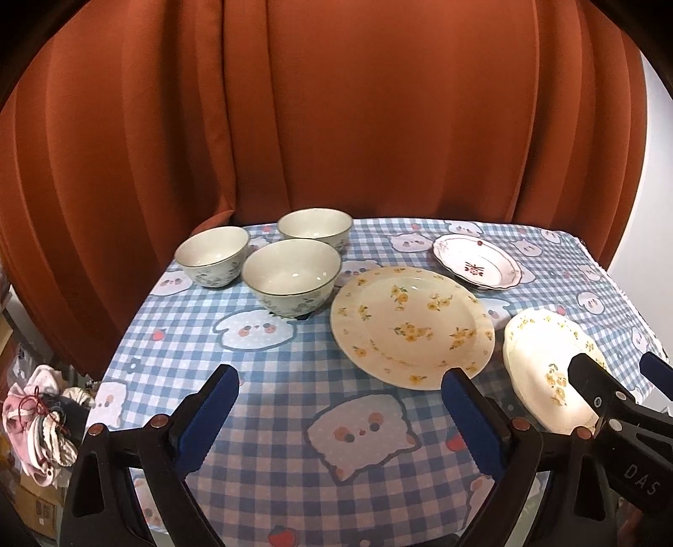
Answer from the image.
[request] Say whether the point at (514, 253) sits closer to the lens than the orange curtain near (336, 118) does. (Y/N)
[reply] N
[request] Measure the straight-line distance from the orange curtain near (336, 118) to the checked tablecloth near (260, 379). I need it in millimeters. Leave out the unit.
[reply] 467
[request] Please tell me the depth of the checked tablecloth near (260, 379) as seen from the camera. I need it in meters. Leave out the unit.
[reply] 0.27
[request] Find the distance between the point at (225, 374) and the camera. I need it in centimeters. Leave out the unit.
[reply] 9
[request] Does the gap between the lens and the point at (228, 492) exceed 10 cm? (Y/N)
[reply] Y
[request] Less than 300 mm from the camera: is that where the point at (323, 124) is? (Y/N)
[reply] N
